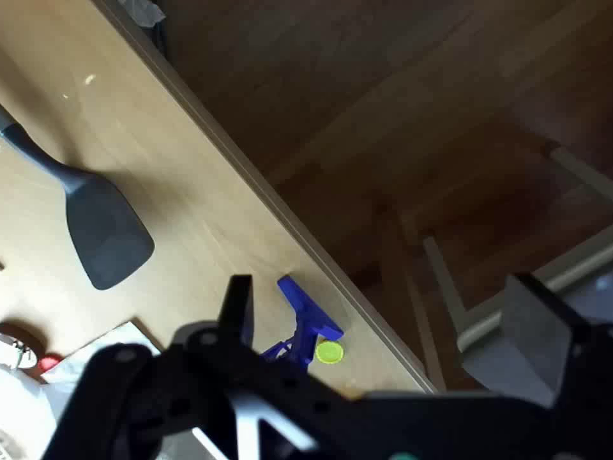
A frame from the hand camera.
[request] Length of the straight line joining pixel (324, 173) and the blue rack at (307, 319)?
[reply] 86.5 cm
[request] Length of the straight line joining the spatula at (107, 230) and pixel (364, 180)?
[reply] 92.7 cm
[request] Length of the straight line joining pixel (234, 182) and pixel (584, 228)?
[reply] 121.3 cm
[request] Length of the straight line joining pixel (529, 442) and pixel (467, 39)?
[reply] 123.6 cm
